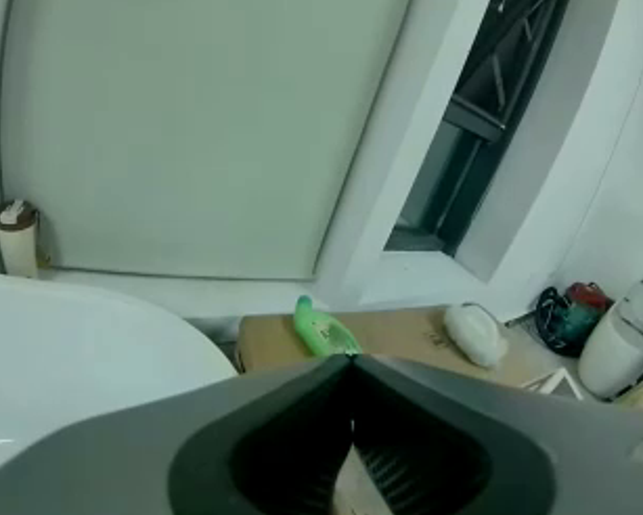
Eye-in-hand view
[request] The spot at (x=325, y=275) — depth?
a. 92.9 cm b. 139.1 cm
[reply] a. 92.9 cm
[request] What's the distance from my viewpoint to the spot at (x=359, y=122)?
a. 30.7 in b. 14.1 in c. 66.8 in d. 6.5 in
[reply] a. 30.7 in
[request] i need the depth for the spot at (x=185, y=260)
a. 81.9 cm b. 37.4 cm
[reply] a. 81.9 cm
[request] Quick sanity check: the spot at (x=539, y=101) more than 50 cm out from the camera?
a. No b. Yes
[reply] b. Yes
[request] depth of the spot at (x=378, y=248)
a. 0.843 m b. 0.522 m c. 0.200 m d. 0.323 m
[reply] a. 0.843 m
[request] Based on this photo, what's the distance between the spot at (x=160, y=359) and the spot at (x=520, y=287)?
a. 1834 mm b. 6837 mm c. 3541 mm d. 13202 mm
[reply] a. 1834 mm
